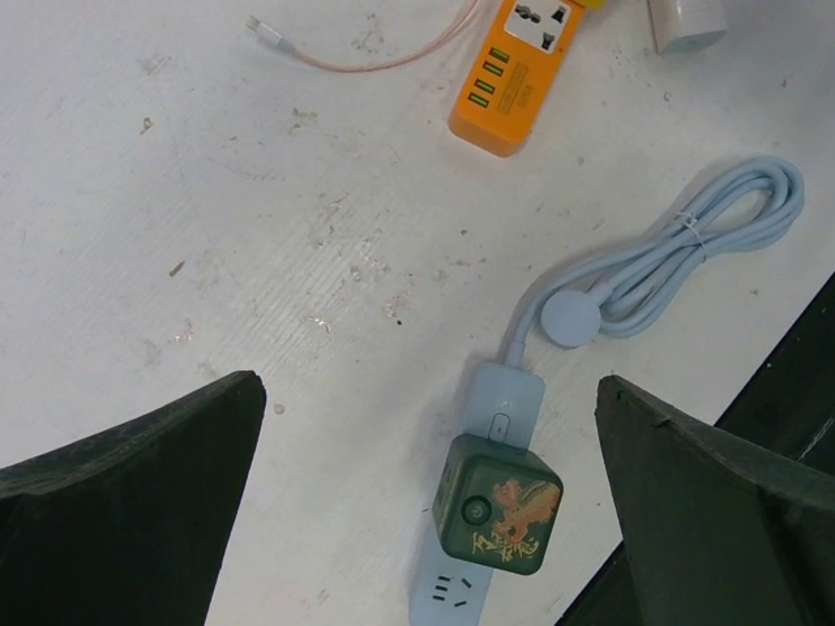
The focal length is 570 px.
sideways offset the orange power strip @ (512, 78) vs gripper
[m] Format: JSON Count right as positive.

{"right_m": 0.042}

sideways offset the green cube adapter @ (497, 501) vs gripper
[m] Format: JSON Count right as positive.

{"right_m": 0.031}

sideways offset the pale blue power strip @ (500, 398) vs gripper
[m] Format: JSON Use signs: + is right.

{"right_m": 0.037}

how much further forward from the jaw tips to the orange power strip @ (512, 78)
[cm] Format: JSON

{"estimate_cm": 25.2}

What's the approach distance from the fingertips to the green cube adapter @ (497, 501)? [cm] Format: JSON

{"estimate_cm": 3.1}

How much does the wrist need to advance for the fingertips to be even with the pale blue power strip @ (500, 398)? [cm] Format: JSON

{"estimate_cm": 10.4}

